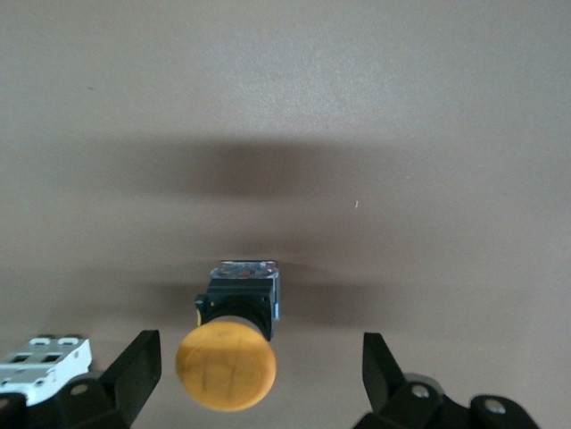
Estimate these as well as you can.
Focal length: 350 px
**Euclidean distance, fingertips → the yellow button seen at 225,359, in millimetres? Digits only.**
42

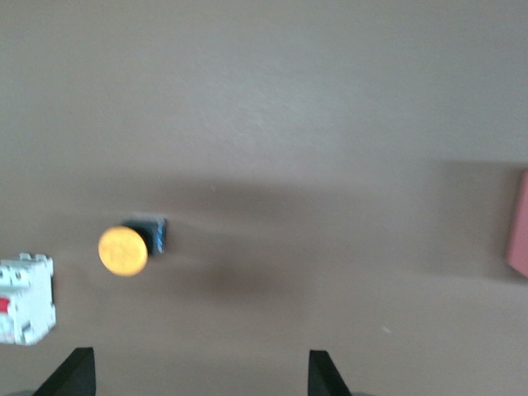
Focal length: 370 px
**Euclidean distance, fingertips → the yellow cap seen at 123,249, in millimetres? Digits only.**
149

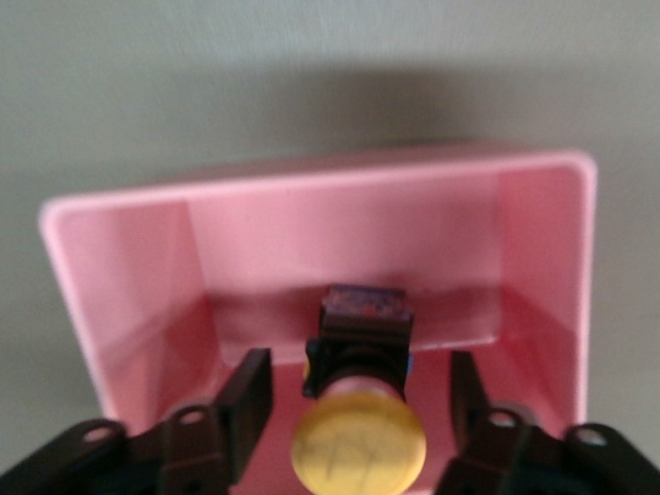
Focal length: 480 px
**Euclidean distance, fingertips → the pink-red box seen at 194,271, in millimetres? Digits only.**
82

